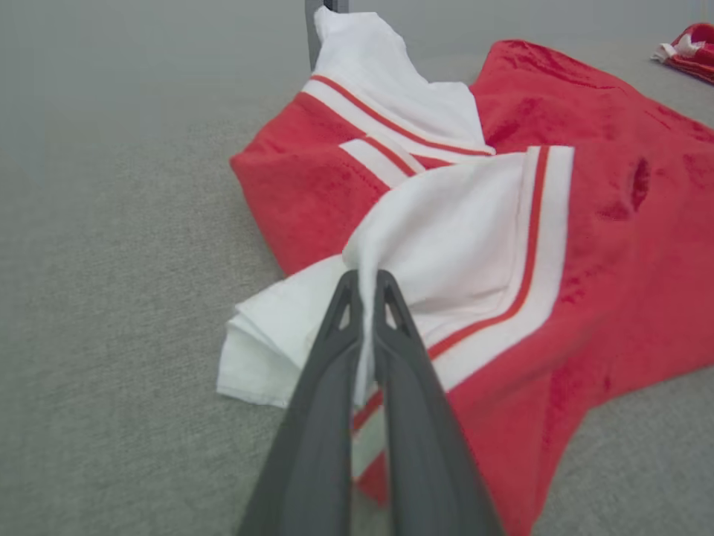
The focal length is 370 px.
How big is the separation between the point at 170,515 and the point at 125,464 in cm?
2.4

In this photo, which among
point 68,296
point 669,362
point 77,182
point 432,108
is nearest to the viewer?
point 669,362

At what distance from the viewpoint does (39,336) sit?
153 millimetres

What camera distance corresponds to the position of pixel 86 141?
0.26 meters

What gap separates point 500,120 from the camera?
20.9cm

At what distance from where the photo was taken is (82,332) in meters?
0.15

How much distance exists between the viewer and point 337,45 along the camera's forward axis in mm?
210

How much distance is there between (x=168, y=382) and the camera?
0.457ft

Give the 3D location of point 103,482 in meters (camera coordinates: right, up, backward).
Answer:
(-0.082, -0.069, -0.120)

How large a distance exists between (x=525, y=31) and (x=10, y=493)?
0.88 m

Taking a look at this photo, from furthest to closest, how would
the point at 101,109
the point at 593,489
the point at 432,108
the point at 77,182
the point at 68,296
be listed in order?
1. the point at 101,109
2. the point at 77,182
3. the point at 432,108
4. the point at 68,296
5. the point at 593,489

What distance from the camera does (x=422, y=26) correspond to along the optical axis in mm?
608

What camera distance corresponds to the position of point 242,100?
0.29 meters

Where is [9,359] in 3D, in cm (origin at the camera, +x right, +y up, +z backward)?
(-13.8, -3.7, -14.7)

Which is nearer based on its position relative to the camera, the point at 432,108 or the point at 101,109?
the point at 432,108

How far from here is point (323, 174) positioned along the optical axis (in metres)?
0.15

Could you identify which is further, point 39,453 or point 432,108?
point 432,108

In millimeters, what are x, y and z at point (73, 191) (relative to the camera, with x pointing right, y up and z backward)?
(-166, 45, -215)

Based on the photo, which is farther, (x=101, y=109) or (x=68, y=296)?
(x=101, y=109)

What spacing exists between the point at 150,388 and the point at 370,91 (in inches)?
6.67

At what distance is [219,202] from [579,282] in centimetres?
17.7

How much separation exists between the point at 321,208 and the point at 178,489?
10.9cm

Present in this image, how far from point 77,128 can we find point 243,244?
7.89 inches
